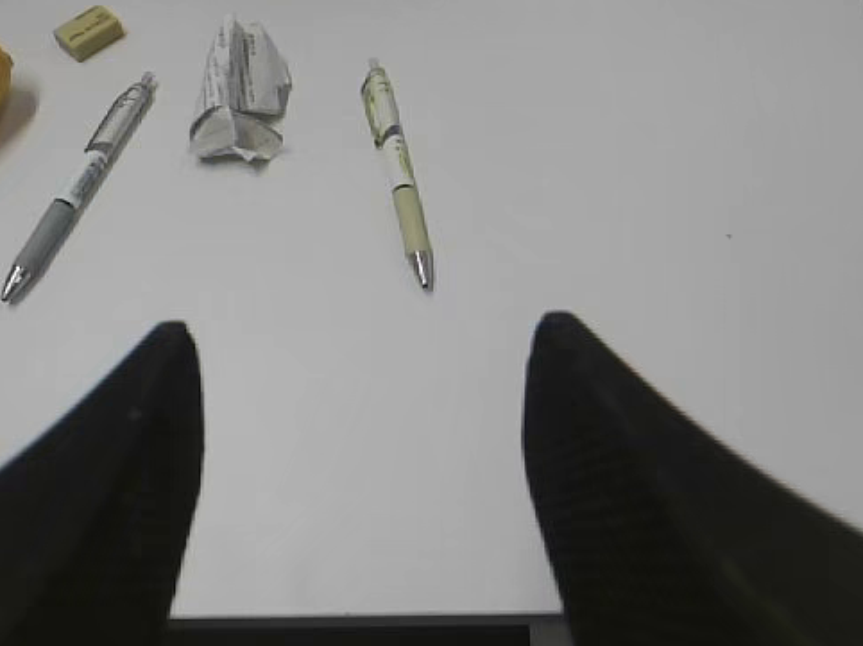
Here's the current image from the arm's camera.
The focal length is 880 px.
In the camera view, which side of the eraser, right or left, faces away from the gripper?

left

Should the camera pan right to bring the eraser to the centre of the shot?

no

